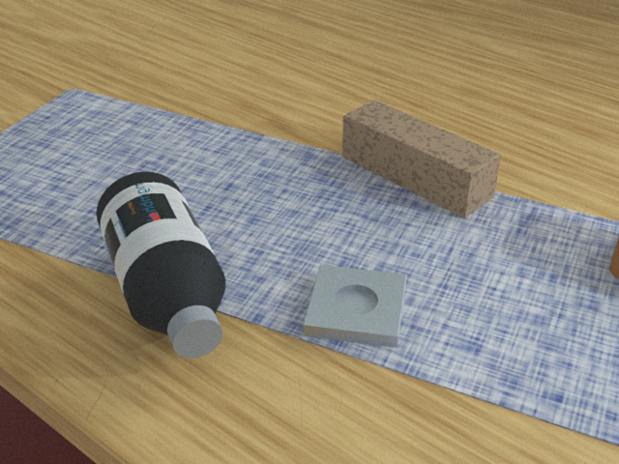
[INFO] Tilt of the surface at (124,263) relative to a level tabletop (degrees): 59
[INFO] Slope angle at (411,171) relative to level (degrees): 90
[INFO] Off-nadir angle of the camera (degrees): 53
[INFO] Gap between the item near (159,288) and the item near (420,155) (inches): 6.3
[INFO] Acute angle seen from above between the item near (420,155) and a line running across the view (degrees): 45
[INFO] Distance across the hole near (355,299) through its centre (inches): 1.2
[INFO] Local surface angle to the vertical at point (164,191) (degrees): 62
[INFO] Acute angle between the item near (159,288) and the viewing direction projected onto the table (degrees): 23
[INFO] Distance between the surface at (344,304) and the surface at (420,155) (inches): 6.0
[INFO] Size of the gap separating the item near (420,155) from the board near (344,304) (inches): 3.7
